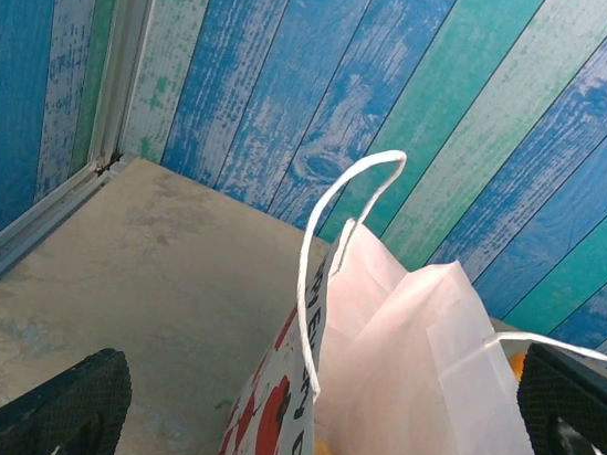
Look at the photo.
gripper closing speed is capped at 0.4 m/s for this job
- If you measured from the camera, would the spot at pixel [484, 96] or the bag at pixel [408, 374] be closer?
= bag at pixel [408, 374]
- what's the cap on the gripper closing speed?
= the gripper closing speed is capped at 0.4 m/s.
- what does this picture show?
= a paper bag with white handles stands open between two dark gripper fingers, in front of a wall with painted plank patterns.
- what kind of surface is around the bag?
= it's a flat, tan-grey surface with some faint smudges and marks.
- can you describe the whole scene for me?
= an open paper bag with white rope-like handles sits near the bottom of the view, with red shapes and dark lettering on its outer side and a bit of something orange showing by the right handle. behind it is a plain tan-grey surface and a wall of blue, green and whitish plank patterns. two black textured gripper fingers poke in from the lower corners.
